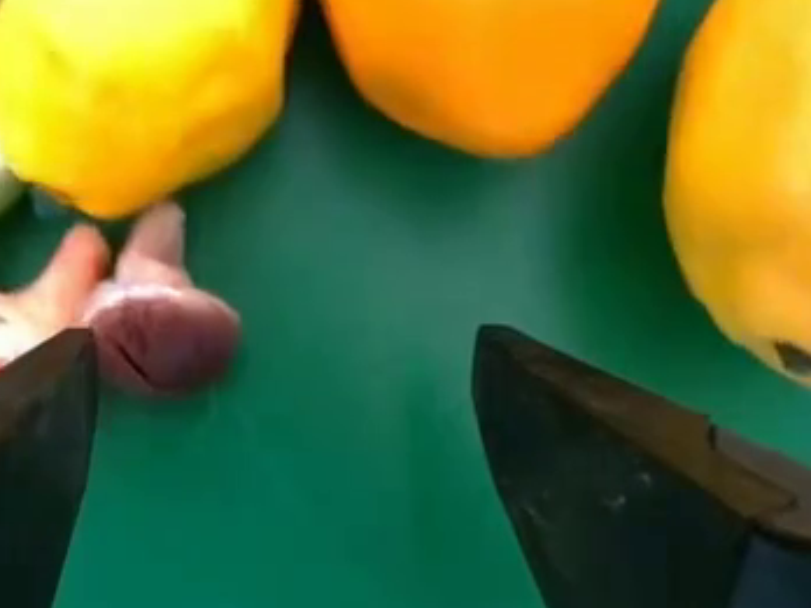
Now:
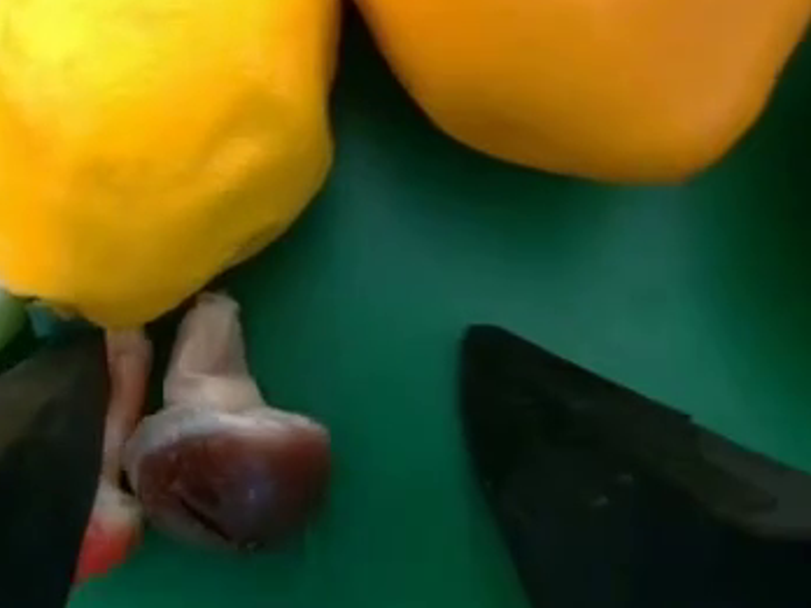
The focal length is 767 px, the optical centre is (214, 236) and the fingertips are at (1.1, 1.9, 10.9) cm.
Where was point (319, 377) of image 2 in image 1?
[244, 277]
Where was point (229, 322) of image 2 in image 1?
[176, 226]
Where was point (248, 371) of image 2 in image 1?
[184, 264]
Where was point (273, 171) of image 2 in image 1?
[239, 109]
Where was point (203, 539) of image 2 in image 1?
[128, 377]
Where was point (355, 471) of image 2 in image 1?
[259, 349]
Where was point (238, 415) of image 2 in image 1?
[174, 289]
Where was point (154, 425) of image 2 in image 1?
[108, 289]
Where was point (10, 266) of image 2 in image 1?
[23, 154]
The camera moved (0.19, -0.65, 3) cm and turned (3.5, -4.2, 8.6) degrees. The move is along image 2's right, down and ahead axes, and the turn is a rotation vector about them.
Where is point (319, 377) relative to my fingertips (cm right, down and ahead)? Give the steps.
In image 1: (244, 277)
Lens distortion: small
Corrected for the turn = (244, 277) rotated by (-3.5, 4.2, -8.6) degrees = (310, 315)
Shift in y = 315 − 377 = -62 px
Pixels from centre = 315 − 236 = 79 px
Depth = (focal length × move down − pixels from centre × move ahead) / shift = (767 × (-0.65) − 79 × 3) / (-62) = (-498.55 − 237) / (-62) = -735.55 / (-62) = 11.9 cm
Right of the camera = (x − centre x) × depth / focal length = (319 − 214) × 11.9 / 767 = 1.6 cm
Down from the camera = (y − centre y) × depth / focal length = (377 − 236) × 11.9 / 767 = 2.2 cm
Offset = (right, down, depth) − fingertips = (1.6, 2.2, 11.9) − (1.1, 1.9, 10.9) = (0.5, 0.3, 1.0) cm
Between the fingers? maybe
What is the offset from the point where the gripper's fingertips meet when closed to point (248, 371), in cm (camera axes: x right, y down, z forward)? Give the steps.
In image 1: (184, 264)
Lens distortion: small
Corrected for the turn = (184, 264) rotated by (-3.5, 4.2, -8.6) degrees = (248, 311)
Shift in y = 311 − 371 = -60 px
Pixels from centre = 311 − 236 = 75 px
Depth = (focal length × move down − pixels from centre × move ahead) / shift = (767 × (-0.65) − 75 × 3) / (-60) = (-498.55 − 225) / (-60) = -723.55 / (-60) = 12.1 cm
Right of the camera = (x − centre x) × depth / focal length = (248 − 214) × 12.1 / 767 = 0.5 cm
Down from the camera = (y − centre y) × depth / focal length = (371 − 236) × 12.1 / 767 = 2.1 cm
Offset = (right, down, depth) − fingertips = (0.5, 2.1, 12.1) − (1.1, 1.9, 10.9) = (-0.6, 0.2, 1.2) cm
Between the fingers? maybe
